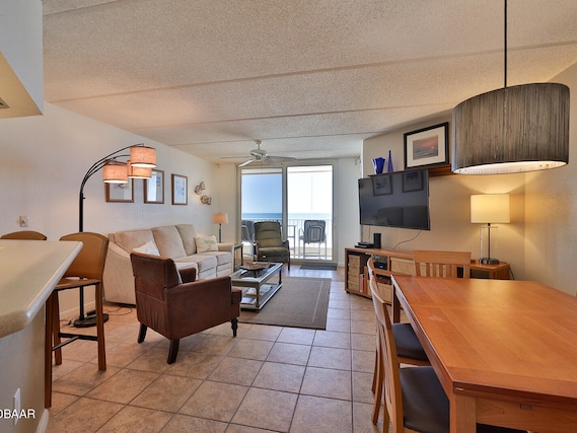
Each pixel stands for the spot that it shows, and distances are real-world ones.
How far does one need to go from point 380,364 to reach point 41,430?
1695mm

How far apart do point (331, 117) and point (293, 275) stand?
3.03 metres

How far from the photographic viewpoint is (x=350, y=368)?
2.19 metres

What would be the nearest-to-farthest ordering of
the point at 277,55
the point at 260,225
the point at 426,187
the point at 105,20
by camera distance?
1. the point at 105,20
2. the point at 277,55
3. the point at 426,187
4. the point at 260,225

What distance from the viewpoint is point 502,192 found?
126 inches

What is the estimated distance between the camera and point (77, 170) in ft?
10.7

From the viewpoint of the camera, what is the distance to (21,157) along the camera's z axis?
2641 mm

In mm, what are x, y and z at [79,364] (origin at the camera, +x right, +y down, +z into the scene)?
(-1714, 1212, 2161)

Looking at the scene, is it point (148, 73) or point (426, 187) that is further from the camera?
point (426, 187)

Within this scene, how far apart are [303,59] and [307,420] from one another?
2.54 m

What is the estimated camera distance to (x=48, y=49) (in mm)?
1935

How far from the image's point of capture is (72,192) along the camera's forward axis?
3193 millimetres

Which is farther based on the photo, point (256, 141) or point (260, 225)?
point (260, 225)

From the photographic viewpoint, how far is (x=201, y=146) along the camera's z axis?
5047mm

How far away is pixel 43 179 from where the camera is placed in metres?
2.85

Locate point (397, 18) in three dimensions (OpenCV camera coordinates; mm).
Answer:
(671, -1231, 1719)

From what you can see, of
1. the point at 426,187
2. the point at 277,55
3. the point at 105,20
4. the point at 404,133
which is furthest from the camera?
the point at 404,133

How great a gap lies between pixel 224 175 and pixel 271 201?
1.35 meters

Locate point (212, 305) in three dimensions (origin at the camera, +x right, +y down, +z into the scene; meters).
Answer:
(-0.70, 0.81, 2.45)

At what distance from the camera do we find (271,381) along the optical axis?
2.00 m

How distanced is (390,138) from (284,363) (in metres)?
3.48

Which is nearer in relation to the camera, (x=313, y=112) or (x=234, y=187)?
(x=313, y=112)

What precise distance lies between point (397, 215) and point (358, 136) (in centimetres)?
149
